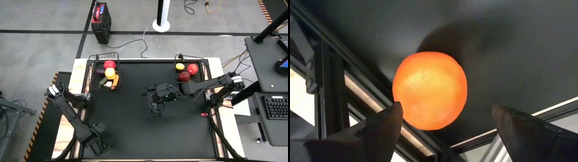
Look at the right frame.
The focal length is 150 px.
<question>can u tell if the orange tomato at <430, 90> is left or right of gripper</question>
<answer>Left.</answer>
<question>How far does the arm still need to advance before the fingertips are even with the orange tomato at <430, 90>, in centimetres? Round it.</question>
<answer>1 centimetre.</answer>
